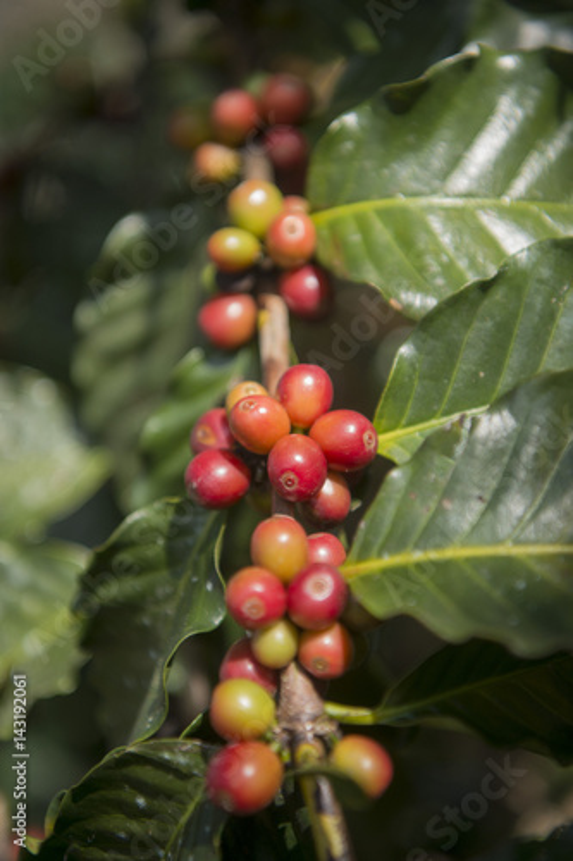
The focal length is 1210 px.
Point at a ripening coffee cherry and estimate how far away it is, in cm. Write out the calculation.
Location: (243, 777)
Opposite edges: (209, 798), (277, 756)
Apparent size = √((277 − 209)² + (798 − 756)²) = 80 px
Actual size ≈ 1.4 cm
Distance from the camera = focal length × actual size ÷ apparent size = 1210 × 1.4 ÷ 80 = 21.2 cm
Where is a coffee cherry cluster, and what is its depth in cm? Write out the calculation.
Location: (269, 643)
Opposite edges: (262, 808), (293, 519)
Apparent size = √((293 − 262)² + (808 − 519)²) = 291 px
Actual size ≈ 5.5 cm
Distance from the camera = focal length × actual size ÷ apparent size = 1210 × 5.5 ÷ 291 = 22.9 cm
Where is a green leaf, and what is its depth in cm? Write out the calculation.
Location: (138, 328)
Opposite edges: (121, 500), (162, 214)
Apparent size = √((162 − 121)² + (500 − 214)²) = 289 px
Actual size ≈ 8.6 cm
Distance from the camera = focal length × actual size ÷ apparent size = 1210 × 8.6 ÷ 289 = 36.0 cm
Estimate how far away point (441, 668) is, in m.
0.244
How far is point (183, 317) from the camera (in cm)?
35.9
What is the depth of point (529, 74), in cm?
27.6
